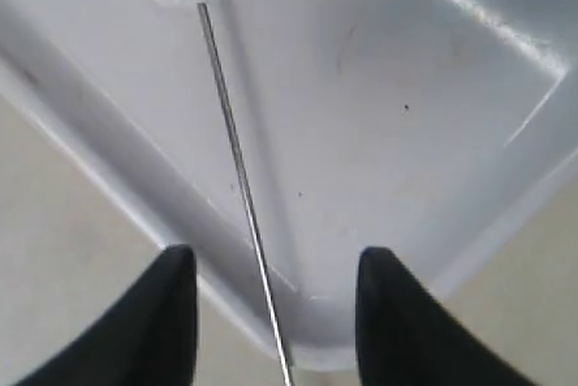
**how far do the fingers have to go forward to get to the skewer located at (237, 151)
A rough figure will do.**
3 inches in the pointing direction.

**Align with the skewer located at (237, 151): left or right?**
I'm going with left.

